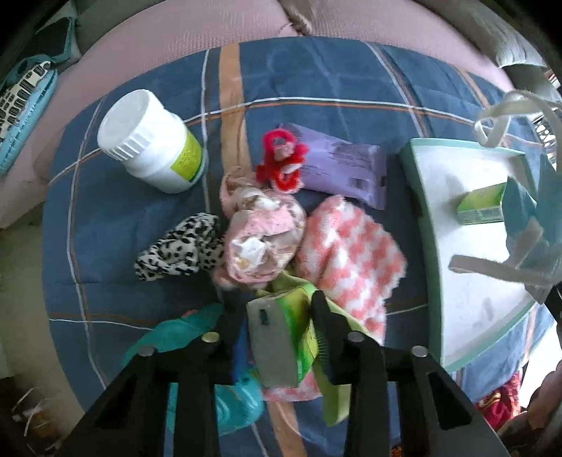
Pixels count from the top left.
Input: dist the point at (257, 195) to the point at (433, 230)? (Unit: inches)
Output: About 5.6 inches
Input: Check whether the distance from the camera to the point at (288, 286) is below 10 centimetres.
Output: No
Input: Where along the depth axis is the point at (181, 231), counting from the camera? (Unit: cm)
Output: About 14.4 centimetres
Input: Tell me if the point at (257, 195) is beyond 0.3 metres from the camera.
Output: No
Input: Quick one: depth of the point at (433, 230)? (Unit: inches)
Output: About 5.6 inches
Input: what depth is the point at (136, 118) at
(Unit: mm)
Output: About 94 millimetres
